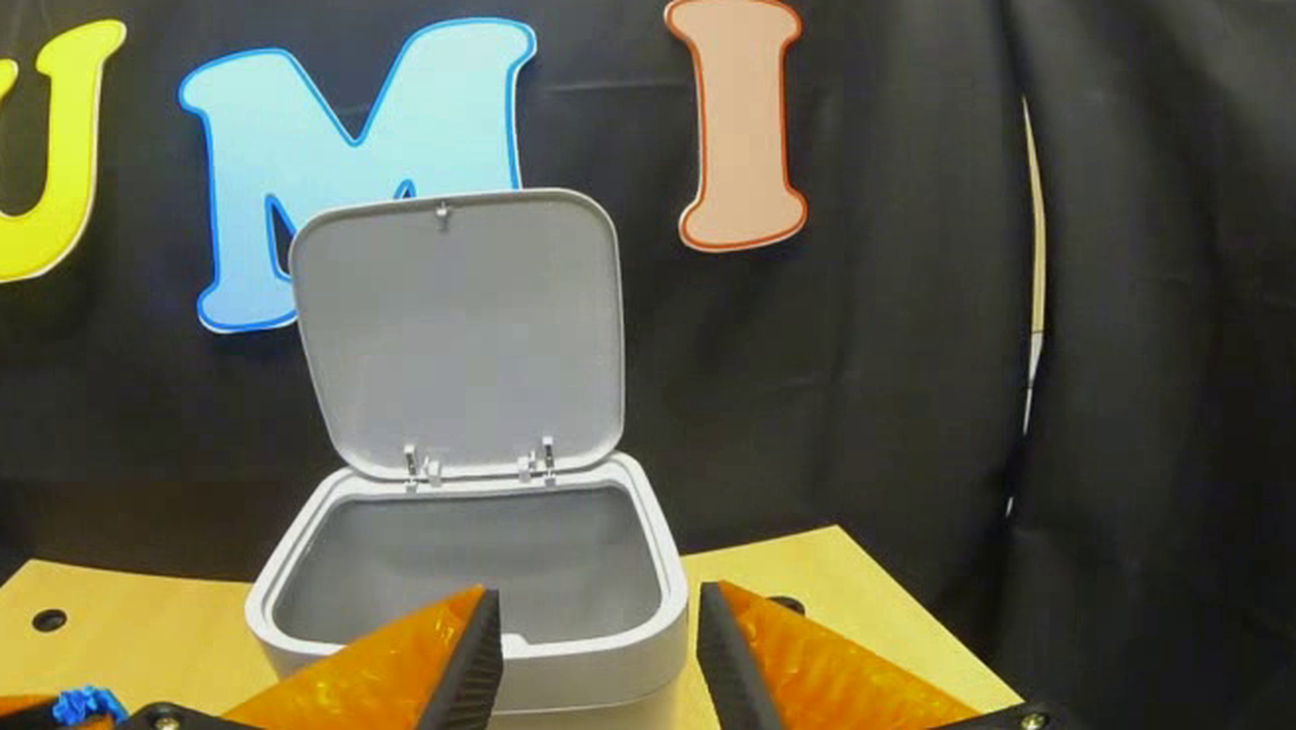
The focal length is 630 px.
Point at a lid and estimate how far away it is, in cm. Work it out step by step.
Position in the image: (456, 285)
Opposite edges: (304, 349), (621, 325)
Size in pixels = sqrt((621 - 304)^2 + (349 - 325)^2) = 318 px
True size: about 18.3 cm
Depth = focal length * true size / size in pixels = 630 * 18.3 / 318 = 36.3 cm
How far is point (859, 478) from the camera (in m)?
0.716
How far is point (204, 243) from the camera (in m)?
0.503
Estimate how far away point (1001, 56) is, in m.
0.536
